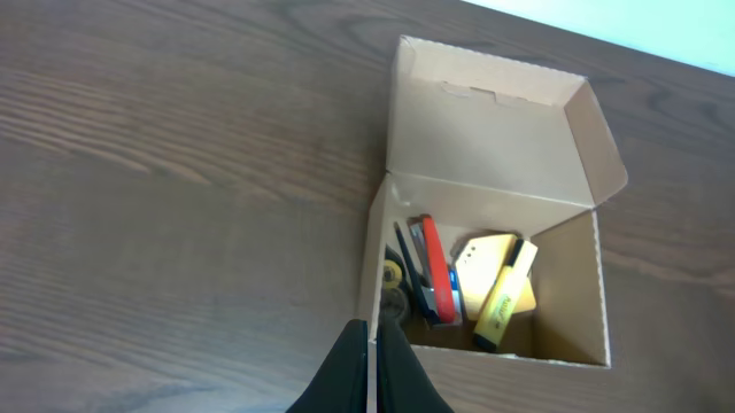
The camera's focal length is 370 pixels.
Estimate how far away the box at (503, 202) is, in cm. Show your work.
Actual size ~ 19.6 cm
Edges: (379, 188), (596, 214)
Apparent size = sqrt((596 - 379)**2 + (214 - 188)**2) = 219 px
Depth = focal length * actual size / apparent size = 370 * 19.6 / 219 = 33.1 cm
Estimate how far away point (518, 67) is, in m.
0.37
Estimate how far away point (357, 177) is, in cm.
41.0
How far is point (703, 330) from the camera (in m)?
0.42
